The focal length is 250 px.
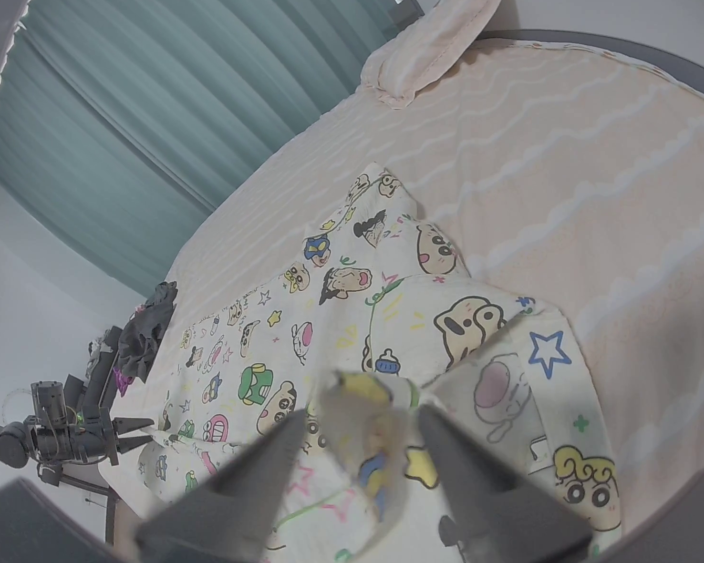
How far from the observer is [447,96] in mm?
376

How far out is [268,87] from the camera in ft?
3.739

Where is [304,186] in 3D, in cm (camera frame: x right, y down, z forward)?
(-10.7, -21.2, 52.4)

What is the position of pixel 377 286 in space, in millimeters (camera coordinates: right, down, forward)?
(23, 5, 221)

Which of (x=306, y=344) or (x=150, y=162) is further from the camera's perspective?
(x=150, y=162)

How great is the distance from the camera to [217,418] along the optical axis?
0.254 meters

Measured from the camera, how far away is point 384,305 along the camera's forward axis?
17.1cm

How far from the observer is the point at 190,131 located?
1233mm

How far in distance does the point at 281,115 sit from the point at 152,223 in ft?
4.351

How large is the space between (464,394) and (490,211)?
5.95 inches

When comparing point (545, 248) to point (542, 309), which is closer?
point (542, 309)

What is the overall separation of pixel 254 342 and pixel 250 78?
1.518m

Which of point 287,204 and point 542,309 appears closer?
point 542,309

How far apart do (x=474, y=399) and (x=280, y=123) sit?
1.626 m

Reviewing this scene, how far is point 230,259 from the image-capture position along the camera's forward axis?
569mm

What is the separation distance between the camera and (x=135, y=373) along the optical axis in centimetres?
57.9

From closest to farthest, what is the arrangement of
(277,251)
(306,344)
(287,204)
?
(306,344)
(277,251)
(287,204)

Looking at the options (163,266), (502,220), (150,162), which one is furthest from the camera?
(163,266)

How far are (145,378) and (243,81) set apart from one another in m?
1.504

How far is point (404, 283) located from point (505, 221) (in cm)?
10.1

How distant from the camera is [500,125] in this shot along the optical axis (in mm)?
242

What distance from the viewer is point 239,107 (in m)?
1.192

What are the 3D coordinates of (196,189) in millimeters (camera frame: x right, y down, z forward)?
(-1095, -644, 1507)
